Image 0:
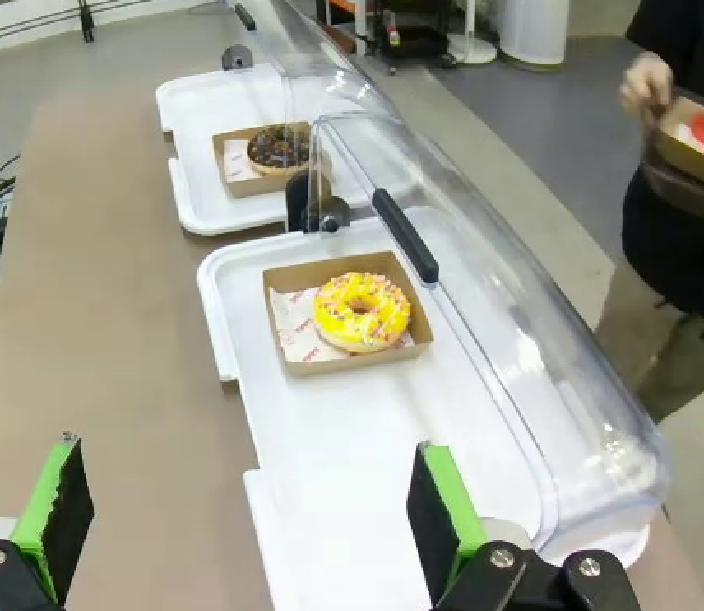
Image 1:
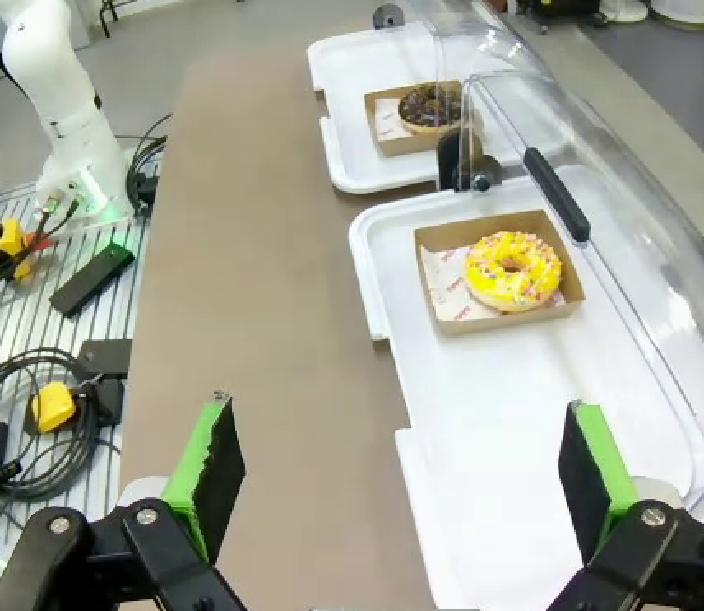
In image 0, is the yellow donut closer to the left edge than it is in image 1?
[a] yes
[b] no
a
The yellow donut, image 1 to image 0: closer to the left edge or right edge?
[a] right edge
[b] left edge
b
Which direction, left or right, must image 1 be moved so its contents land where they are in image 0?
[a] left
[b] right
a
